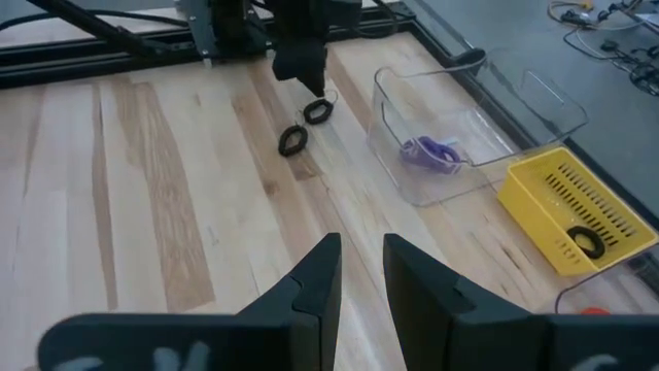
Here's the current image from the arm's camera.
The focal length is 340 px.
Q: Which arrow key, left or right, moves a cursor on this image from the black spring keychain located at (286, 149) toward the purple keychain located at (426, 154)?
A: Right.
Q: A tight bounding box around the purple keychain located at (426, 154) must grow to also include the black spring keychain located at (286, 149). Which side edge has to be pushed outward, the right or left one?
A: Left.
